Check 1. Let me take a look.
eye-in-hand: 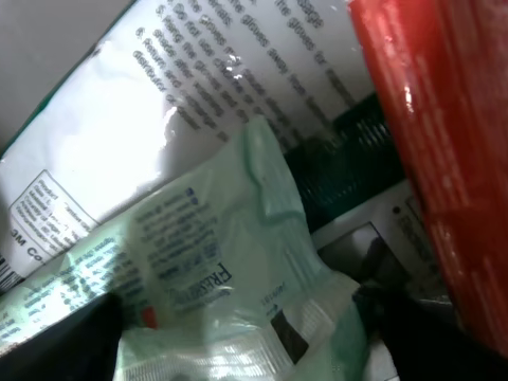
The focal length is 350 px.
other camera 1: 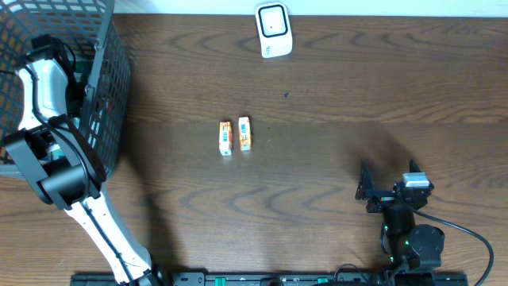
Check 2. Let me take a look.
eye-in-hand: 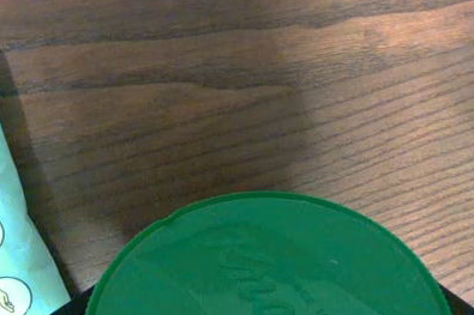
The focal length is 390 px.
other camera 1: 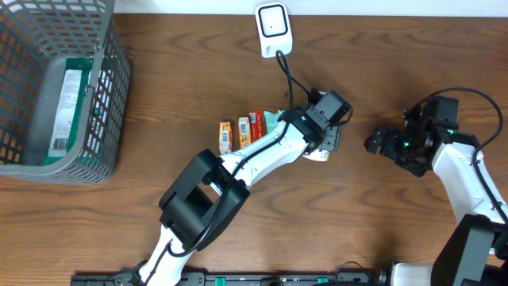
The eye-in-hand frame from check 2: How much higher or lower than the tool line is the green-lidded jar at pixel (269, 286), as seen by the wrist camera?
Up 22 millimeters
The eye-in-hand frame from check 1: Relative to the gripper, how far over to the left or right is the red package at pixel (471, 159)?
Right 42 millimeters
